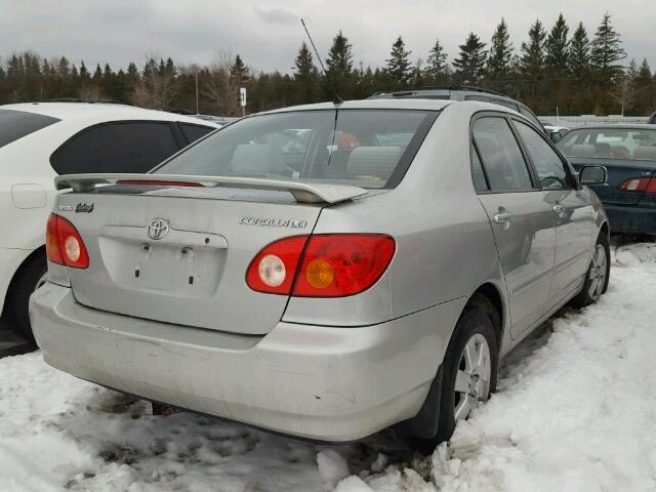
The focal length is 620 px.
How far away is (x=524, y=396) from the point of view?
293 centimetres

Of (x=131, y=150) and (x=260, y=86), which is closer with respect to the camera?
(x=131, y=150)

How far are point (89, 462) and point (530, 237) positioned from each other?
2.28m

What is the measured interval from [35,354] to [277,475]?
193 centimetres

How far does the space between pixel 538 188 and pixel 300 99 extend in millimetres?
74227

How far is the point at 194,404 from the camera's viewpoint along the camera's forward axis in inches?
83.5

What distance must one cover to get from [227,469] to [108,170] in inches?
98.6

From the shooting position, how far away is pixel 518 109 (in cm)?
877

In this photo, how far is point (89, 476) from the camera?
2412 mm

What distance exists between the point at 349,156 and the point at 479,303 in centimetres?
85

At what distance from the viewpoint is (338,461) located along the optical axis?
98.4 inches

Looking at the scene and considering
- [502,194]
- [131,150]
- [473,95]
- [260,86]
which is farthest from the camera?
[260,86]

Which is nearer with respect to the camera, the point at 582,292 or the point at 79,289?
the point at 79,289

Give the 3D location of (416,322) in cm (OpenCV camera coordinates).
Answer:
(30, 26, 212)

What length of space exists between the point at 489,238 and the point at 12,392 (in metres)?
2.46

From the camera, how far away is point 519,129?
361 cm

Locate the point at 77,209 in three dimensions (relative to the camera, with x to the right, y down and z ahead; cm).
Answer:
(-99, -14, 245)

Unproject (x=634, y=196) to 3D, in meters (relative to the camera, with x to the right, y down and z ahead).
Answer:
(3.25, -0.53, 6.55)

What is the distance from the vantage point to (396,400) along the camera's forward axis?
208 cm

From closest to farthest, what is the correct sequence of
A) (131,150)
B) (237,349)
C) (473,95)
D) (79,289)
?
(237,349)
(79,289)
(131,150)
(473,95)

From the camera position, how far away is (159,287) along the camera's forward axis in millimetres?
2180

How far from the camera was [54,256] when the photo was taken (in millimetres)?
2547

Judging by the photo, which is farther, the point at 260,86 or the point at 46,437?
the point at 260,86
